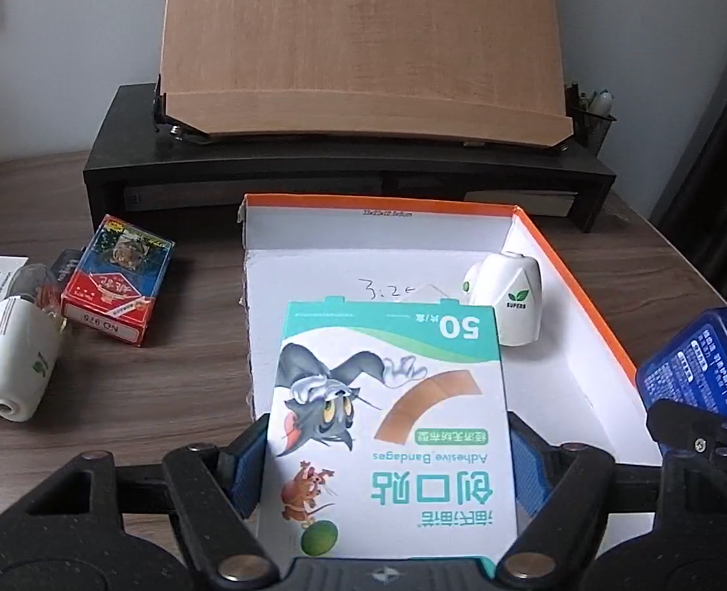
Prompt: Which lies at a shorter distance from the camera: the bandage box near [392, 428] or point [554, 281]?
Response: The bandage box near [392, 428].

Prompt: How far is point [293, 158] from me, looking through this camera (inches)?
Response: Approx. 13.4 in.

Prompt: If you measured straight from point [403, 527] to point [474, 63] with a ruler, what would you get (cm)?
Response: Approx. 41.6 cm.

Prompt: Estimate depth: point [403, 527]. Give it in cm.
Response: Approx. 11.0 cm.

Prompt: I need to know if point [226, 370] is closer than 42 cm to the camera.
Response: Yes.

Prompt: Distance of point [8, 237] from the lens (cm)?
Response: Approx. 33.9 cm.

